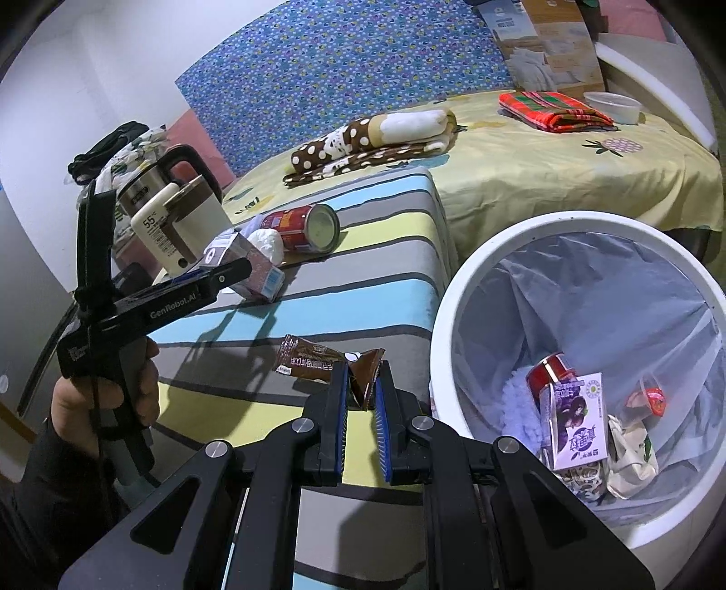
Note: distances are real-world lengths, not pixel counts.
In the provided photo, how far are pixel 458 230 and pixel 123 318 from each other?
0.50 m

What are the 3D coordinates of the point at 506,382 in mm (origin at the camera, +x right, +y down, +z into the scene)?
(156, 84, 249)

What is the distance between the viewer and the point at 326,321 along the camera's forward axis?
214 millimetres

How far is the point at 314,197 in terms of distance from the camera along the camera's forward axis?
1.402ft

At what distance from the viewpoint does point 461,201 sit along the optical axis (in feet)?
1.48

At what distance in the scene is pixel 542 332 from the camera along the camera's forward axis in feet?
0.75

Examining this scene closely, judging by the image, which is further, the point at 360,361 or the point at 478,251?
the point at 478,251

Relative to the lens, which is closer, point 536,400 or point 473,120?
point 536,400

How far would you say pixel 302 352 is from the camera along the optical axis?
0.16 meters

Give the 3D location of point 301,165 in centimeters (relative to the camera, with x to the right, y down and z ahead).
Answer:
(-15.8, -39.9, 74.3)

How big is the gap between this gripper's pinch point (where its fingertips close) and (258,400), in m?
0.10

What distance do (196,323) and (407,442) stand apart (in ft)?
1.03

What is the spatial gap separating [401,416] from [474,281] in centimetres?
13.0

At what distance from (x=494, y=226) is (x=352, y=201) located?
27.6 cm

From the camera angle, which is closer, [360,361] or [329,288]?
[360,361]

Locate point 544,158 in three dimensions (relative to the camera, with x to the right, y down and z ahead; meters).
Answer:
(0.370, -0.280, 0.399)

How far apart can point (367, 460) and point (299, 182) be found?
79.5 centimetres

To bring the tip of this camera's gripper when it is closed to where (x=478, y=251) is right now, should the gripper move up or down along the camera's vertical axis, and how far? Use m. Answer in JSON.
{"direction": "up", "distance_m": 0.073}

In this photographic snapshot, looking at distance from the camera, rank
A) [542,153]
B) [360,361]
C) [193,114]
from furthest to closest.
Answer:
[193,114]
[542,153]
[360,361]

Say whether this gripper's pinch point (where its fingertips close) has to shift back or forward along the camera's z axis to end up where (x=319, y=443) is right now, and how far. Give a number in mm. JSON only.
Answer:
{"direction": "back", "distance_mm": 55}

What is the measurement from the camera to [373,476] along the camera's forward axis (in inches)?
4.72

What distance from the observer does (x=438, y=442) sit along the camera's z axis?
0.07 m

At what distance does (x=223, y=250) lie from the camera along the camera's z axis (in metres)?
0.22

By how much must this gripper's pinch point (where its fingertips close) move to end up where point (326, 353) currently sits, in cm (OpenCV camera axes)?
(-1.7, -0.8, 2.2)

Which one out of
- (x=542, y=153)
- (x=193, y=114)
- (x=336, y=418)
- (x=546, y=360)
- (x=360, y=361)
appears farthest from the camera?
(x=193, y=114)

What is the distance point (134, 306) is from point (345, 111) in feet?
4.60

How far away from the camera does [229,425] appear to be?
17.6 cm
